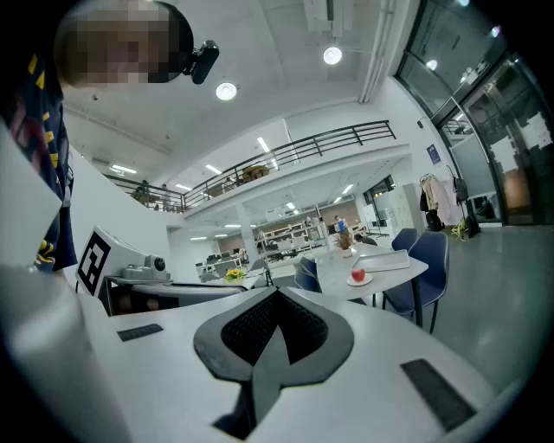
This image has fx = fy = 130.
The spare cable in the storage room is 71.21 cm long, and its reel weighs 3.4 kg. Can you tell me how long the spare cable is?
71.21 cm

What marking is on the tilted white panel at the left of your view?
It has a black square marker with a blocky white pattern inside.

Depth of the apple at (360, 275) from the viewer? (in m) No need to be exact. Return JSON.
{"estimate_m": 0.6}

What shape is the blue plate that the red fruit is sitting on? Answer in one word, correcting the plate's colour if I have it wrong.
White

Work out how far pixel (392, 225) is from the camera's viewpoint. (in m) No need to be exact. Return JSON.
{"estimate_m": 3.8}

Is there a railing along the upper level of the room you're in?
Yes, a dark railing.

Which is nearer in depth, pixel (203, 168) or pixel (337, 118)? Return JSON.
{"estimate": "pixel (337, 118)"}

